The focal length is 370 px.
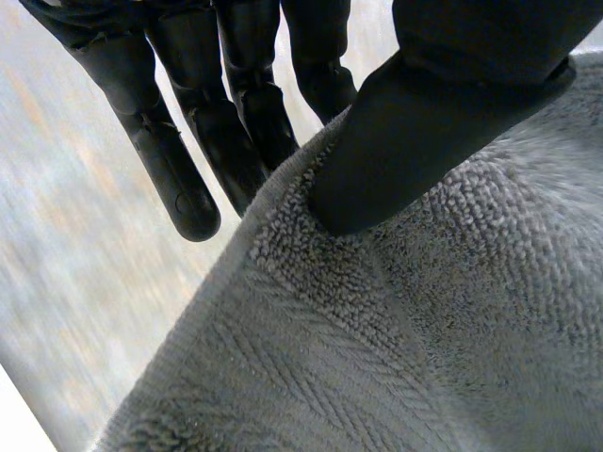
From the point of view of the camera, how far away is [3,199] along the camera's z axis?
1.955ft

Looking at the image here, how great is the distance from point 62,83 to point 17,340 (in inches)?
17.16

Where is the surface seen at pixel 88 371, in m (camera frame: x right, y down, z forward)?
(-0.366, 0.244, 0.626)

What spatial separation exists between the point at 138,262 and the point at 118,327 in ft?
0.39

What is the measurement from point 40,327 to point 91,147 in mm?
314

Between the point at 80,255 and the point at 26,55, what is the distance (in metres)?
0.35

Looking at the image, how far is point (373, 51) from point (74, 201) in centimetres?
66.5

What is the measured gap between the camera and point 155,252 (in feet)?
2.17

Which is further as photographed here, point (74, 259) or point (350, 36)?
point (350, 36)

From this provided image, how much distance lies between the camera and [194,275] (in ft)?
2.23

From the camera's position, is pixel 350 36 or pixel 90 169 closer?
pixel 90 169

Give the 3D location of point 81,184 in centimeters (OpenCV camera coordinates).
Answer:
(-37.9, -7.7, 63.0)

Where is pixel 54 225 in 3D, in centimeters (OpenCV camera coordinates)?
(-41.7, -0.6, 61.6)

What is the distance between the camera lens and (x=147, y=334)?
65.4 cm

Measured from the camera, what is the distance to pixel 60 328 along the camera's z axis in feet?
2.02

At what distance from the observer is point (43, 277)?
61.1 centimetres

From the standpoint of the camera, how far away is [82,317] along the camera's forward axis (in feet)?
2.05

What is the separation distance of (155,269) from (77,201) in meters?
0.17

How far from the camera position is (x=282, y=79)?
749mm

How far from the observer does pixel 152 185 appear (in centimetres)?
66.3

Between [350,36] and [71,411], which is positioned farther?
[350,36]
